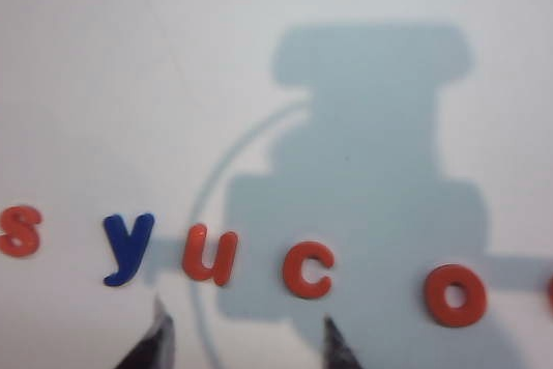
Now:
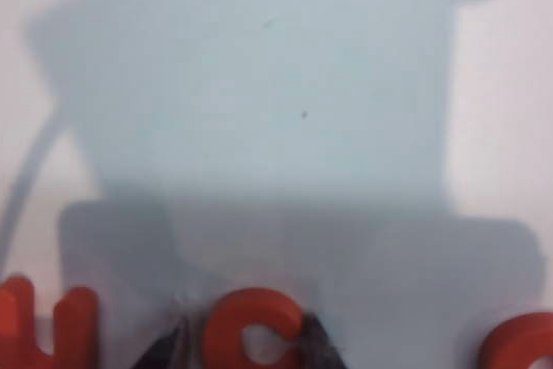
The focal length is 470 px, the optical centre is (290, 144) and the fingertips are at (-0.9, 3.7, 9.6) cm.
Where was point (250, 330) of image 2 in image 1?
[307, 262]
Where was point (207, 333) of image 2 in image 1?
[287, 260]
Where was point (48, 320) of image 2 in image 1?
[211, 249]
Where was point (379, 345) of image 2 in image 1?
[370, 278]
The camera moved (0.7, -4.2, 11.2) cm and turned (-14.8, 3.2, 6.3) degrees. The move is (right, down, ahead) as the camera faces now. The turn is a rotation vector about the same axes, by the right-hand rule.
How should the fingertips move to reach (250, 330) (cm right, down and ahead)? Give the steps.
Same point in image 1: (307, 262)
Lens distortion: small
Corrected for the turn = (307, 262) rotated by (14.8, -3.2, -6.3) degrees = (286, 137)
Disparity in y = 137 − 330 = -193 px
Pixels from centre = 137 − 144 = -7 px
Depth = (focal length × move down − pixels from centre × move ahead) ÷ disparity = (470 × (-4.2) − (-7) × 11.2) ÷ (-193) = (-1974 − (-78.4)) ÷ (-193) = -1895.6 ÷ (-193) = 9.8 cm
Right of the camera = (x − centre x) × depth ÷ focal length = (250 − 290) × 9.8 ÷ 470 = -0.8 cm
Down from the camera = (y − centre y) × depth ÷ focal length = (330 − 144) × 9.8 ÷ 470 = 3.9 cm
From the fingertips = (right, down, depth) − fingertips = (-0.8, 3.9, 9.8) − (-0.9, 3.7, 9.6) = (0.1, 0.2, 0.2) cm
Would closing now pinch that exact spot? yes
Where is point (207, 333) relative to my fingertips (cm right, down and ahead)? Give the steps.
Same point in image 1: (287, 260)
Lens distortion: small
Corrected for the turn = (287, 260) rotated by (14.8, -3.2, -6.3) degrees = (267, 138)
Disparity in y = 138 − 333 = -195 px
Pixels from centre = 138 − 144 = -6 px
Depth = (focal length × move down − pixels from centre × move ahead) ÷ disparity = (470 × (-4.2) − (-6) × 11.2) ÷ (-195) = (-1974 − (-67.2)) ÷ (-195) = -1906.8 ÷ (-195) = 9.8 cm
Right of the camera = (x − centre x) × depth ÷ focal length = (207 − 290) × 9.8 ÷ 470 = -1.7 cm
Down from the camera = (y − centre y) × depth ÷ focal length = (333 − 144) × 9.8 ÷ 470 = 3.9 cm
From the fingertips = (right, down, depth) − fingertips = (-1.7, 3.9, 9.8) − (-0.9, 3.7, 9.6) = (-0.8, 0.2, 0.2) cm
Would closing now pinch that exact spot? yes
